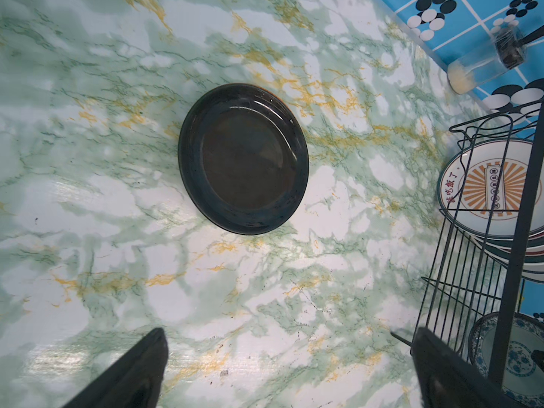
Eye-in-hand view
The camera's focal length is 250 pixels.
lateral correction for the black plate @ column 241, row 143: left
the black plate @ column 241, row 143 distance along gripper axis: 0.216 metres
